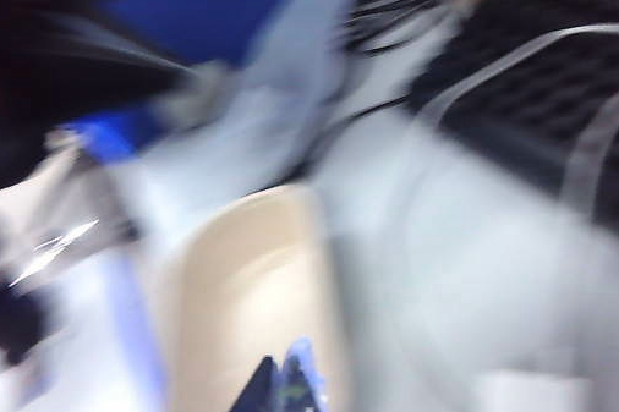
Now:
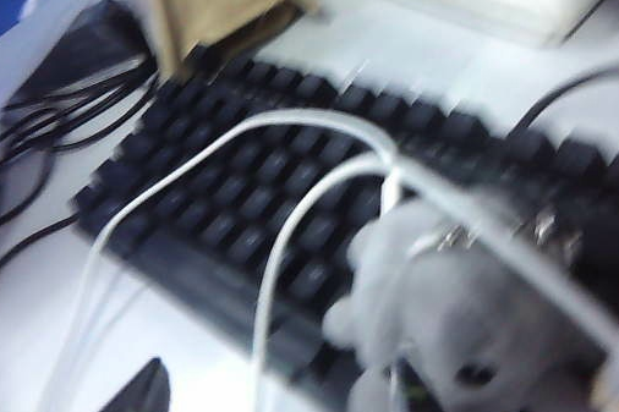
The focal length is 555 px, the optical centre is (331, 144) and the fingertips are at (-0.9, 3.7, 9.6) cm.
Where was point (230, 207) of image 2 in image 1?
[543, 95]
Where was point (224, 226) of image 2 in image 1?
[539, 109]
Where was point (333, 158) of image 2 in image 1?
out of view
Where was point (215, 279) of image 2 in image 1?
[528, 147]
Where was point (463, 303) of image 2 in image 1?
out of view
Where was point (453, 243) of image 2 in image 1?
out of view
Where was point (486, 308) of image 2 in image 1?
out of view
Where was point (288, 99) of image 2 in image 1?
[596, 13]
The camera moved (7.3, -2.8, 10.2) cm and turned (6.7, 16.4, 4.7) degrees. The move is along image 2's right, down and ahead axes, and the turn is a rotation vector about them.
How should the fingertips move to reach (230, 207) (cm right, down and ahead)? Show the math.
Same point in image 1: (543, 95)
Lens distortion: small
With the camera's turn undone = (543, 95) rotated by (-6.7, -16.4, -4.7) degrees = (372, 152)
Disparity in x = 372 − 230 = 142 px
Pixels from centre = 372 − 331 = 41 px
Depth = (focal length × move right − pixels from centre × move ahead) ÷ disparity = (555 × 7.3 − 41 × 10.2) ÷ 142 = (4051.5 − 418.2) ÷ 142 = 3633.3 ÷ 142 = 25.6 cm
Right of the camera = (x − centre x) × depth ÷ focal length = (230 − 331) × 25.6 ÷ 555 = -4.7 cm
Down from the camera = (y − centre y) × depth ÷ focal length = (207 − 144) × 25.6 ÷ 555 = 2.9 cm
Offset = (right, down, depth) − fingertips = (-4.7, 2.9, 25.6) − (-0.9, 3.7, 9.6) = (-3.8, -0.8, 16.0) cm
Between the fingers? no
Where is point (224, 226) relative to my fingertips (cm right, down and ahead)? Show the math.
Same point in image 1: (539, 109)
Lens distortion: small
With the camera's turn undone = (539, 109) rotated by (-6.7, -16.4, -4.7) degrees = (370, 165)
Disparity in x = 370 − 224 = 146 px
Pixels from centre = 370 − 331 = 39 px
Depth = (focal length × move right − pixels from centre × move ahead) ÷ disparity = (555 × 7.3 − 39 × 10.2) ÷ 146 = (4051.5 − 397.8) ÷ 146 = 3653.7 ÷ 146 = 25.0 cm
Right of the camera = (x − centre x) × depth ÷ focal length = (224 − 331) × 25.0 ÷ 555 = -4.8 cm
Down from the camera = (y − centre y) × depth ÷ focal length = (226 − 144) × 25.0 ÷ 555 = 3.7 cm
Offset = (right, down, depth) − fingertips = (-4.8, 3.7, 25.0) − (-0.9, 3.7, 9.6) = (-3.9, 0.0, 15.4) cm
Between the fingers? no
